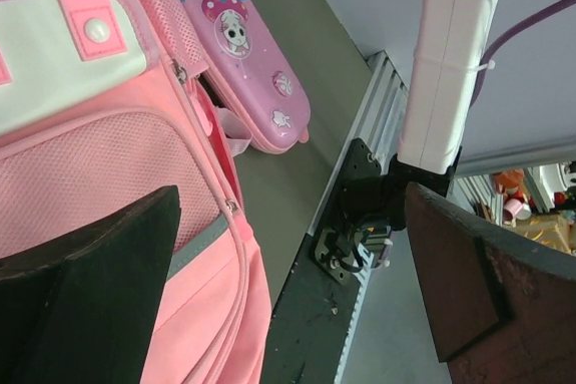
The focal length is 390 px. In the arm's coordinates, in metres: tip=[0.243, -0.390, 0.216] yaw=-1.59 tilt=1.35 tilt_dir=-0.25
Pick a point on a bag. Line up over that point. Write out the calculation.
Bag: at (83, 154)
Spot straight below the gripper: (161, 226)
Offset right in the image ≈ -0.048 m
Offset up in the image ≈ 0.028 m
Image right, in the arm's axes = (cos(yaw), sin(yaw)) = (cos(-1.59), sin(-1.59)) = (-0.019, -1.000)
Image up, in the arm's axes = (-sin(yaw), cos(yaw)) = (1.000, -0.019)
Move = offset right · image right + offset up · image up = -0.048 · (-0.019, -1.000) + 0.028 · (1.000, -0.019) = (0.029, 0.047) m
New position = tip + move = (0.243, -0.390) + (0.029, 0.047) = (0.272, -0.343) m
Distance to move = √(0.029² + 0.047²) = 0.055 m
Lined up before moving (within 0.02 m)? 0.055 ≥ 0.02, so no
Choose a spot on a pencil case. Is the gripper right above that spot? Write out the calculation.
Pencil case: at (237, 53)
Spot straight below the gripper: (161, 226)
Offset right in the image ≈ 0.084 m
Offset up in the image ≈ 0.181 m
Image right, in the arm's axes = (cos(yaw), sin(yaw)) = (cos(-1.59), sin(-1.59)) = (-0.019, -1.000)
Image up, in the arm's axes = (-sin(yaw), cos(yaw)) = (1.000, -0.019)
Move = offset right · image right + offset up · image up = 0.084 · (-0.019, -1.000) + 0.181 · (1.000, -0.019) = (0.179, -0.087) m
New position = tip + move = (0.243, -0.390) + (0.179, -0.087) = (0.422, -0.477) m
Distance to move = √(0.179² + (-0.087)²) = 0.199 m
Lined up (within 0.02 m)? 0.199 ≥ 0.02, so no
